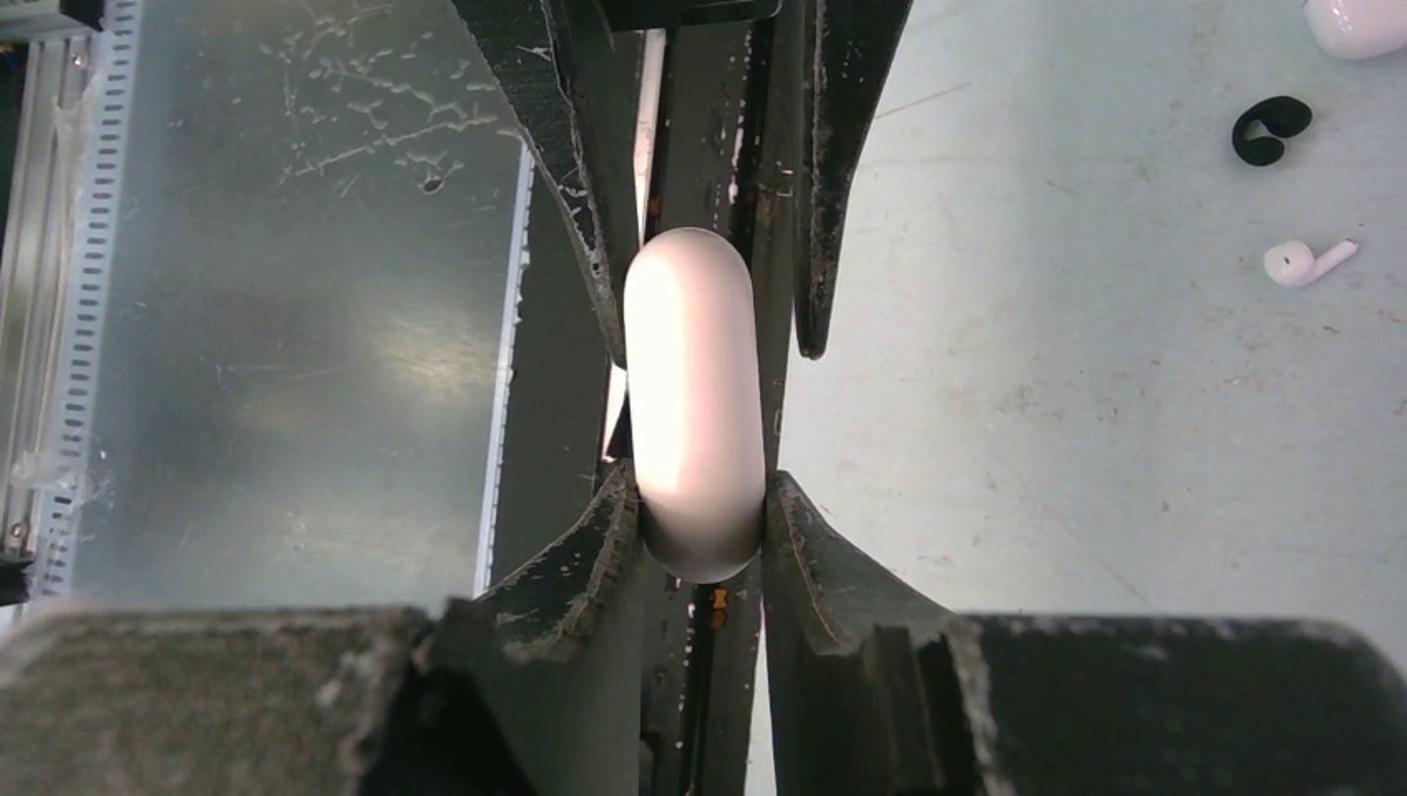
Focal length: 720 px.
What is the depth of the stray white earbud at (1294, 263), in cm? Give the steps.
Physical size: about 2.9 cm
Edge pixels: (1265, 263), (1341, 263)
Size in pixels = 1341 - 1265 = 76 px
Depth = focal length * physical size / size in pixels = 720 * 2.9 / 76 = 27.5 cm
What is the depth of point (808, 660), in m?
0.073
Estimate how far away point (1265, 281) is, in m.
0.289
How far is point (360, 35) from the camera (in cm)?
44.4
